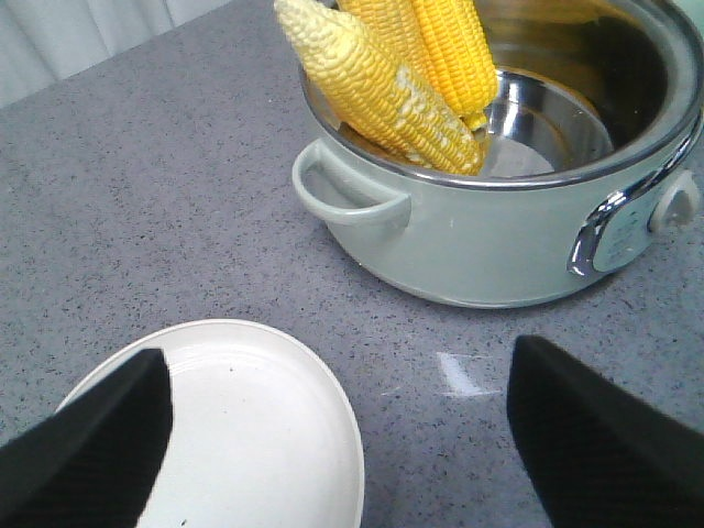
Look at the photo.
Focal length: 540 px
Q: With the camera turning leftward, would whatever is at the centre of the current view leave the shot earlier or later than the pot at (595, 114)?
A: later
Q: Which side should I shove the pot at (595, 114) from, left or right, so it slides out of the frame across the closer side edge?
A: left
